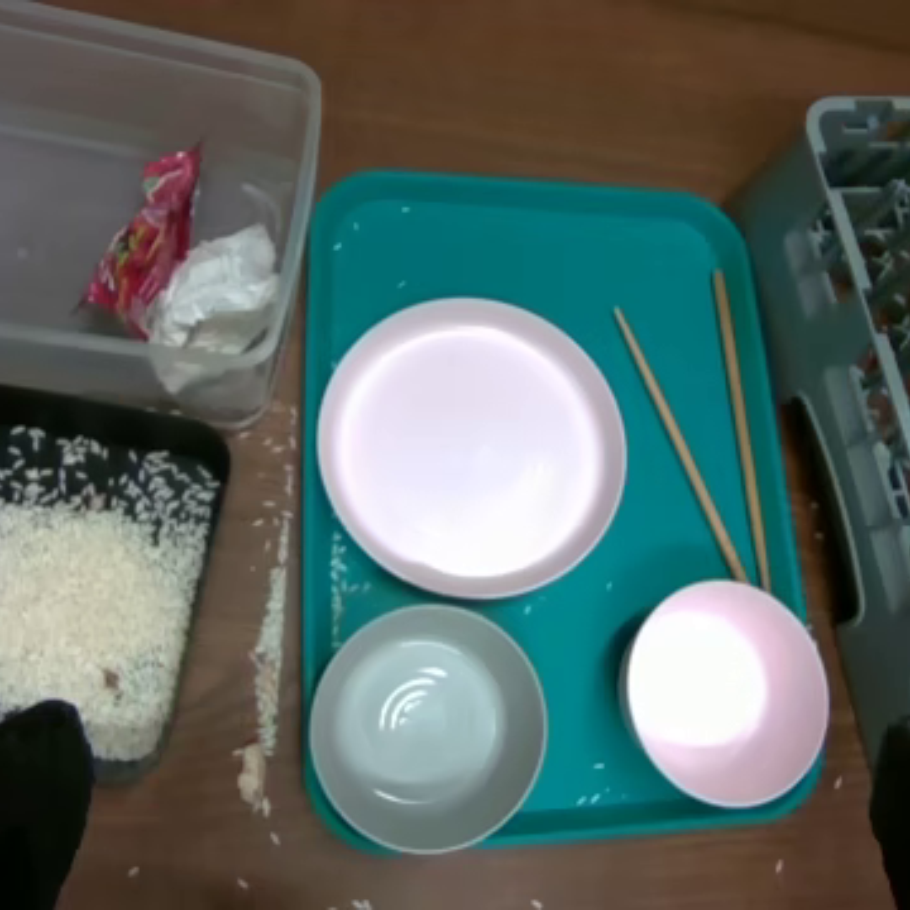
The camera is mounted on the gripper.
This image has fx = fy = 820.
> One statement says the crinkled red foil wrapper is right of the image centre; another says it is left. Which should be rejected, the second or the first?
the first
> A puck slides from the crinkled red foil wrapper horizontally toward the right border of the image. Will it go over the image's central vertical line?
yes
